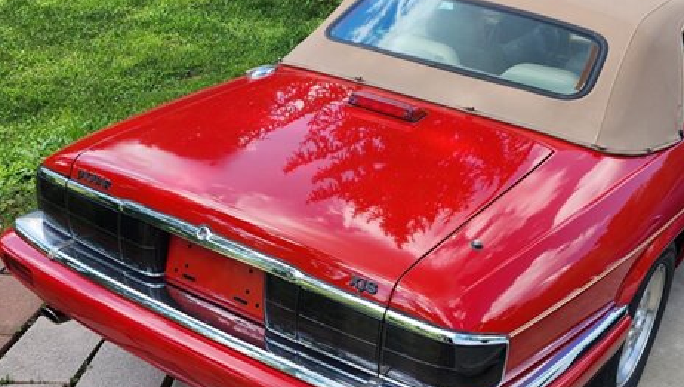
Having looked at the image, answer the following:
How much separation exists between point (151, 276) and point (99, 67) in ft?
14.5

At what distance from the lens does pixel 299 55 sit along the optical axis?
141 inches

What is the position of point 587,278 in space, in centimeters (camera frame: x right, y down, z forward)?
(76, 26, 234)

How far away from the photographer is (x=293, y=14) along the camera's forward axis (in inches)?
326

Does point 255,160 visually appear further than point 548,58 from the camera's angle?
No

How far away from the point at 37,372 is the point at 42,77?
3623 millimetres

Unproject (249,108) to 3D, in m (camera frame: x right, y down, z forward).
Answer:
(-0.34, -0.32, 3.02)

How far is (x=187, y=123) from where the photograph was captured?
2900 mm

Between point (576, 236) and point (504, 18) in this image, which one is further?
point (504, 18)

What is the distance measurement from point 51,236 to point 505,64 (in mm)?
1841

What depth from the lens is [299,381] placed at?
2212 millimetres

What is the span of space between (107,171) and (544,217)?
1412 millimetres

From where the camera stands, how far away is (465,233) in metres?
2.21

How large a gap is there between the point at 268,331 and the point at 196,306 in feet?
1.05

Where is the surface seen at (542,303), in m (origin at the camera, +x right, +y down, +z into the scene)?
(0.57, 0.31, 2.16)

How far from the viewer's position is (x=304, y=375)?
2214mm

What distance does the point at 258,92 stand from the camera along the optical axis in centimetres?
323

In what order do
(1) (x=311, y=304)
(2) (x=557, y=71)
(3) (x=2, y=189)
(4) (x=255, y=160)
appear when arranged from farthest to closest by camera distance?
(3) (x=2, y=189)
(2) (x=557, y=71)
(4) (x=255, y=160)
(1) (x=311, y=304)

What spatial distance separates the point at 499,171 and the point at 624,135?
60 cm

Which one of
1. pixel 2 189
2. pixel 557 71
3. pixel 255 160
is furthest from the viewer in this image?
pixel 2 189

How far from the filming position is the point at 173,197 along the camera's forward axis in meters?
2.43

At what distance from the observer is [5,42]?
7148 mm
